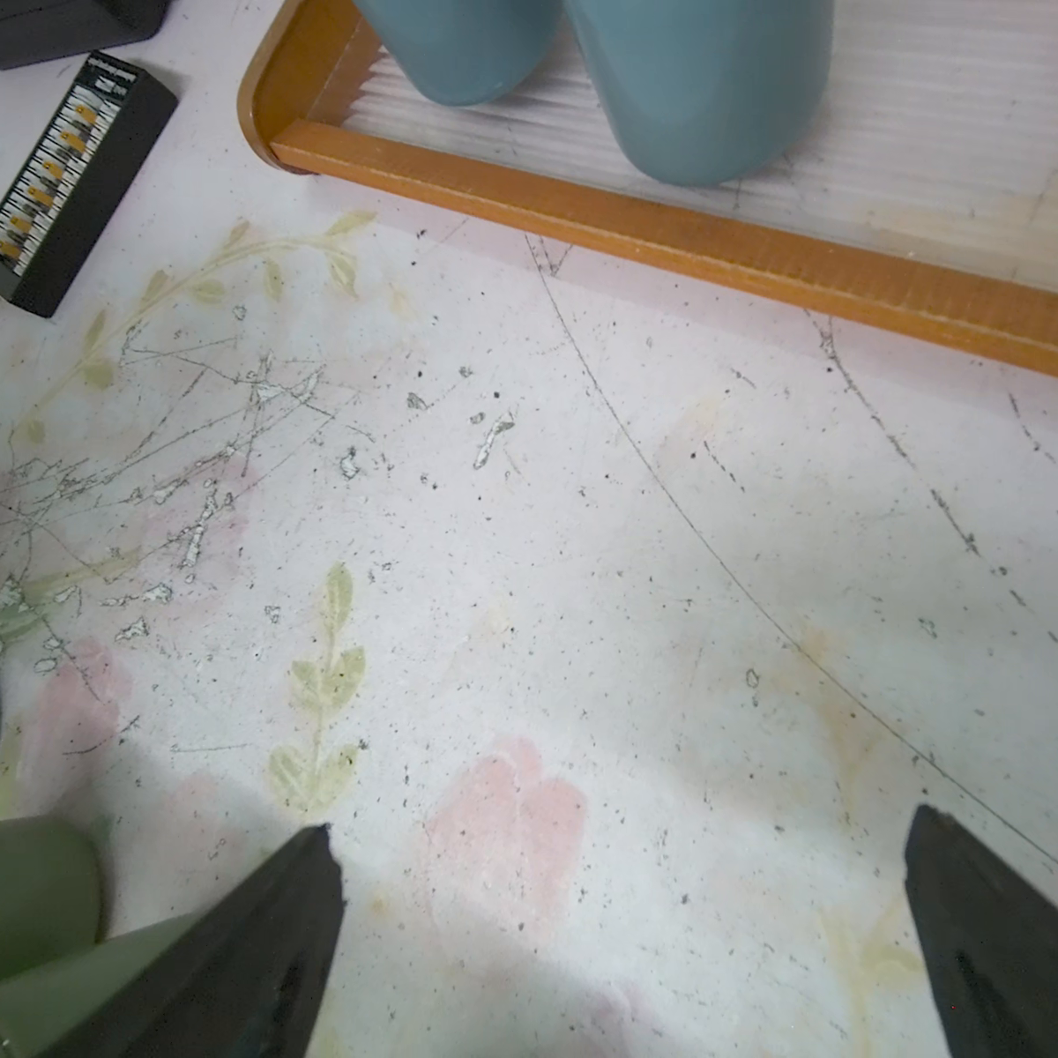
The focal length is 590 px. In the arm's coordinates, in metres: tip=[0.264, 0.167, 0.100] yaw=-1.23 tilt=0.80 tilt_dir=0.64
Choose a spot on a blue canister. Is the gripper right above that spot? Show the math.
Blue canister: at (705, 71)
Going straight down, the gripper lands at: (708, 789)
Offset right in the image ≈ 0.018 m
Offset up in the image ≈ 0.172 m
Image right, in the arm's axes = (cos(yaw), sin(yaw)) = (cos(-1.23), sin(-1.23)) = (0.334, -0.942)
Image up, in the arm's axes = (-sin(yaw), cos(yaw)) = (0.942, 0.334)
Move = offset right · image right + offset up · image up = 0.018 · (0.334, -0.942) + 0.172 · (0.942, 0.334) = (0.168, 0.040) m
New position = tip + move = (0.264, 0.167) + (0.168, 0.040) = (0.432, 0.207) m
Length of the move = √(0.168² + 0.040²) = 0.173 m
Lined up (within 0.02 m)? 0.173 ≥ 0.02, so no
